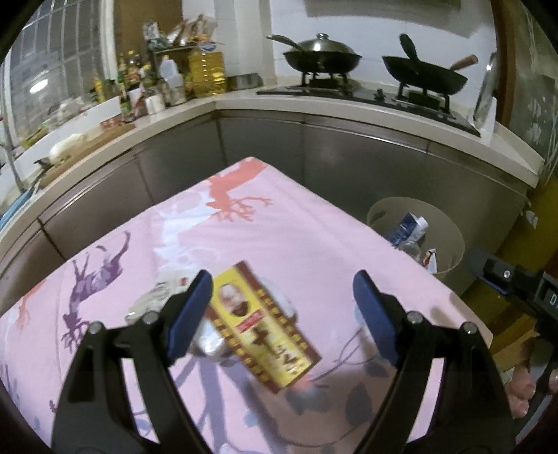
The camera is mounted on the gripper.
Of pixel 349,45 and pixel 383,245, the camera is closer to pixel 383,245.
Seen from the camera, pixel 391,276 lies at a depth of 9.8 inches.
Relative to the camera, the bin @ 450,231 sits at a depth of 14.2 inches.
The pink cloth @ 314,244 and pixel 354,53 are 28.5 inches apart.
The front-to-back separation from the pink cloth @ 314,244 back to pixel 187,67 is 21.7 inches.
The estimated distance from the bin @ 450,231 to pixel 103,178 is 35.8 inches.
